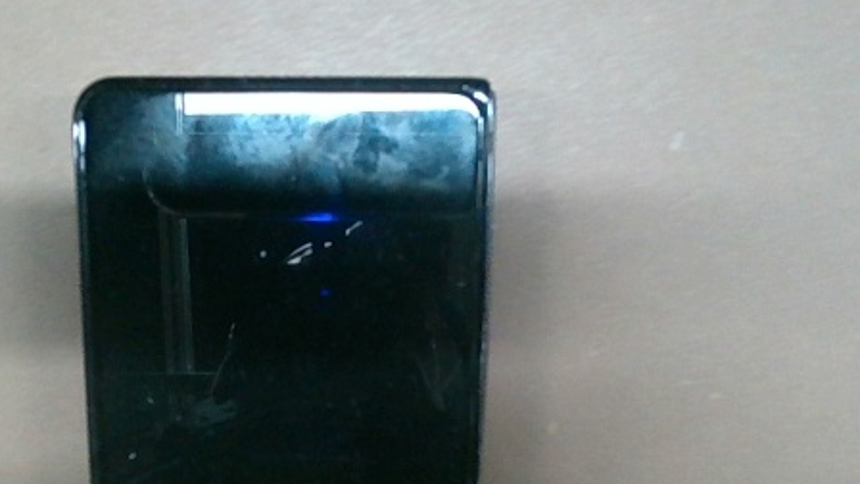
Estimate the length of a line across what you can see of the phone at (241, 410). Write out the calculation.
Real span ≈ 7.0 cm
Opposite edges: (89, 410), (480, 410)
Apparent span = 480 - 89 = 391 px
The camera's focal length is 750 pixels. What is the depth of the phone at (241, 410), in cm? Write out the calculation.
Distance = focal length × real span / apparent span = 750 × 7.0 / 391 = 13.4 cm
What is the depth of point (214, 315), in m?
0.129
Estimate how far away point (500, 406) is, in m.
0.146
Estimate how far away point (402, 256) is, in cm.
12.7
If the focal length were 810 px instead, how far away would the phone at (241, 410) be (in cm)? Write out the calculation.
Distance = focal length × real span / apparent span = 810 × 7.0 / 391 = 14.5 cm
